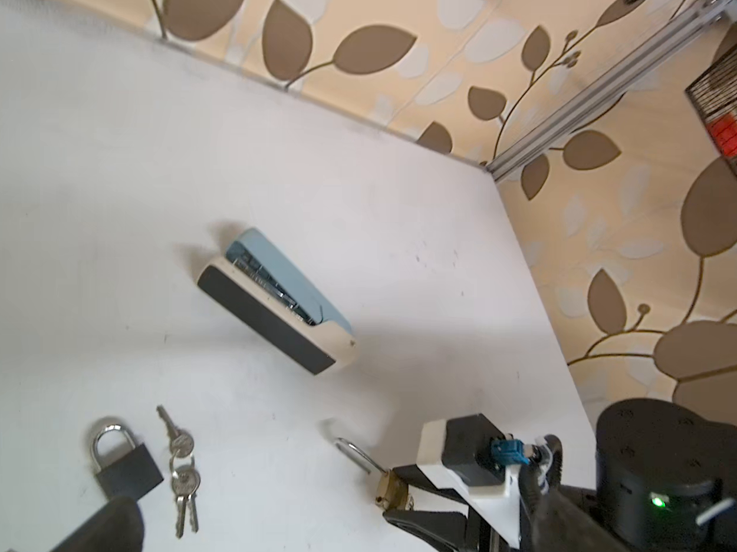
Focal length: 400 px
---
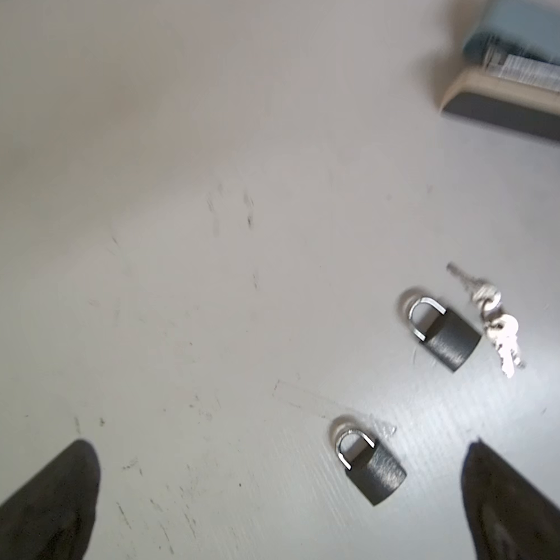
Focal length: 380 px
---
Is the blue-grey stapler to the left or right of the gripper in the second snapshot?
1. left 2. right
2.
